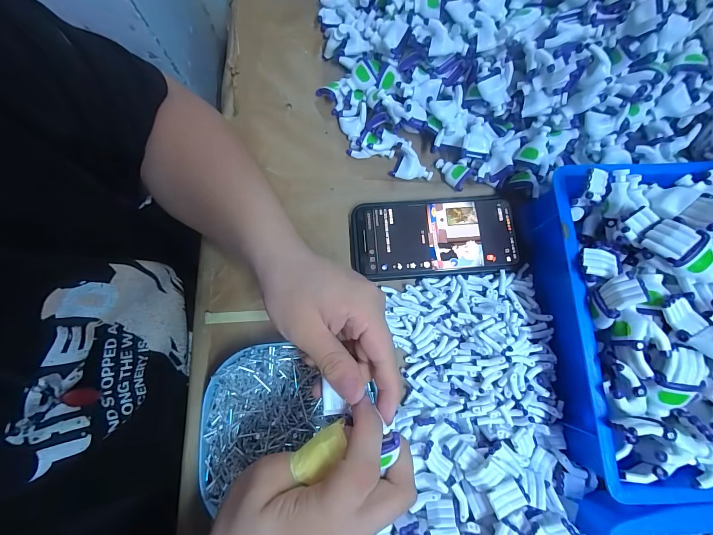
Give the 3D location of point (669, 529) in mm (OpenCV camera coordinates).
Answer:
(204, 171, 218)

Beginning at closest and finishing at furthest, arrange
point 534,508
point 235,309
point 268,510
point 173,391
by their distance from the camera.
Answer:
point 268,510 → point 534,508 → point 235,309 → point 173,391

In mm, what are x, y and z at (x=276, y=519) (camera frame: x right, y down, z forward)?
(-41, 129, 172)

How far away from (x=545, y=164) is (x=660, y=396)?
8.43 inches

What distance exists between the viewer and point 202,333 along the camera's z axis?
31.8 cm

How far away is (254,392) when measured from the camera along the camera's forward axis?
0.928 feet

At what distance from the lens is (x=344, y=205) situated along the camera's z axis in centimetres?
34.4

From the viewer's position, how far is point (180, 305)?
1.110ft

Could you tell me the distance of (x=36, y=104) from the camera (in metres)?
0.195

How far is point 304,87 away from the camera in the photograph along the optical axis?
383 millimetres

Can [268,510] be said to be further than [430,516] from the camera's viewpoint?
No

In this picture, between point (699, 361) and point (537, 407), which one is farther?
point (537, 407)

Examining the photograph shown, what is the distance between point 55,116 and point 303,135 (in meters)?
0.213

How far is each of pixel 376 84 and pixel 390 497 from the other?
36.7 centimetres

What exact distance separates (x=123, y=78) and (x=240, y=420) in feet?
0.963

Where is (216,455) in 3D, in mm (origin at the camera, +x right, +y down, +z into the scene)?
(-111, 150, 267)

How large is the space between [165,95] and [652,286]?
0.418 m

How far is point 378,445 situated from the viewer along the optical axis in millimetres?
175

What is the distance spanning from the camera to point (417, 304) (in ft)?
1.015

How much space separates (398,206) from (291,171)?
11.9cm

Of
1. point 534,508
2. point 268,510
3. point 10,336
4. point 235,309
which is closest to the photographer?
point 268,510

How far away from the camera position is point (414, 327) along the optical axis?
0.307 m
